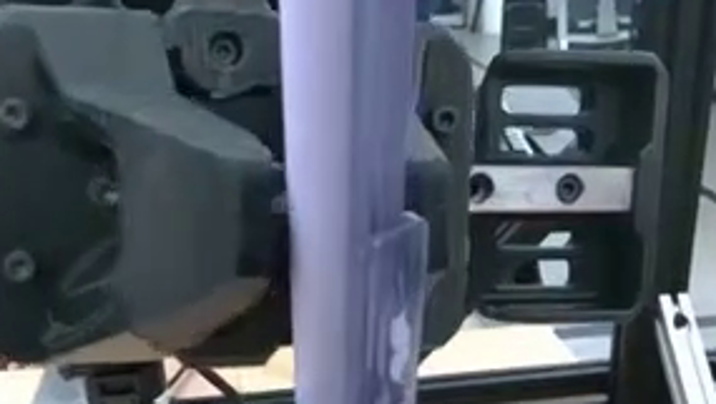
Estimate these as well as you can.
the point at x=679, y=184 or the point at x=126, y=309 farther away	point at x=679, y=184
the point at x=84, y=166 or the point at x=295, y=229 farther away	point at x=84, y=166
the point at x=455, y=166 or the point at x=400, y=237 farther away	point at x=455, y=166
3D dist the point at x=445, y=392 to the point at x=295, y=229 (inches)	21
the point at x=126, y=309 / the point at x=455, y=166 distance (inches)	3
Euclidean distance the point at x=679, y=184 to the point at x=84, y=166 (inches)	18
